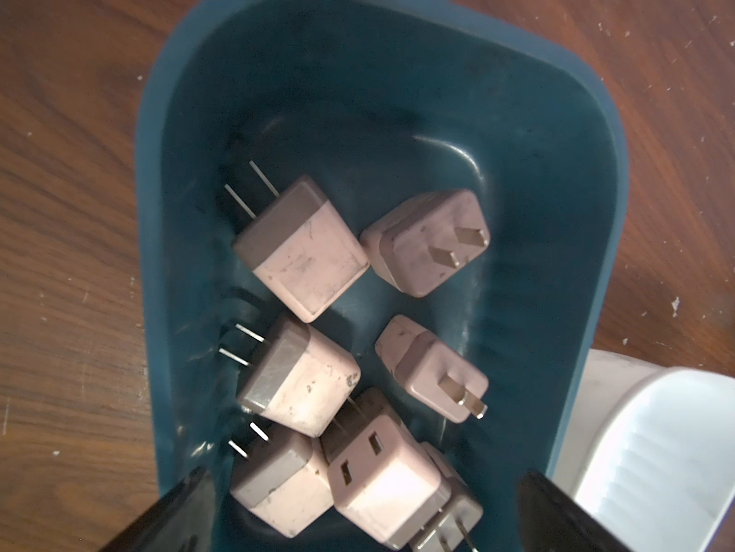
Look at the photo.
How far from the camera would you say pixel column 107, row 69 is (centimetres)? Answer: approximately 11.5 cm
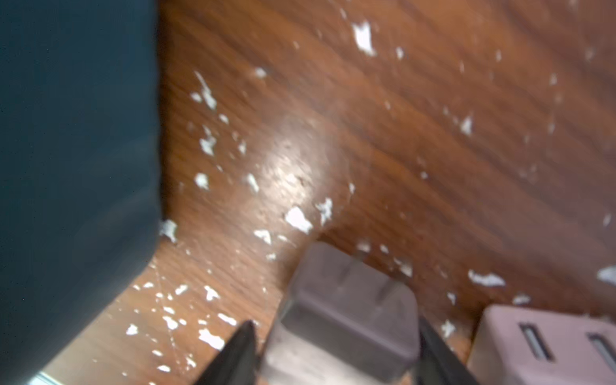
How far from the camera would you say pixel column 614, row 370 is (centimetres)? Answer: approximately 6.8 cm
